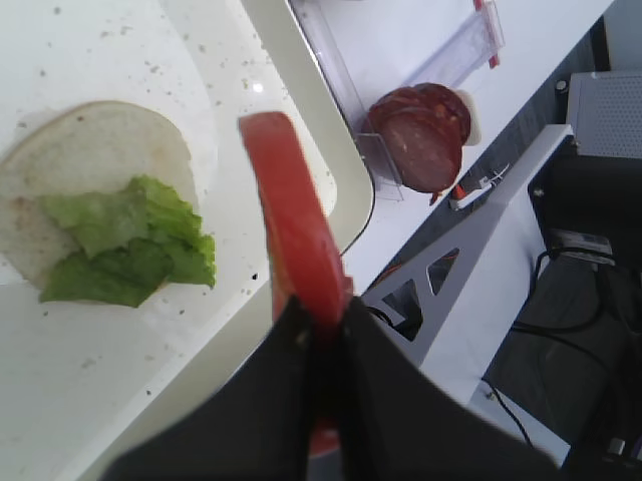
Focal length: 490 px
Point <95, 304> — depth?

22.8 centimeters

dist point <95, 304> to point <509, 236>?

34.1 centimeters

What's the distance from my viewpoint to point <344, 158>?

29.4 centimeters

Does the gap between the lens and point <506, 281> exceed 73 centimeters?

no

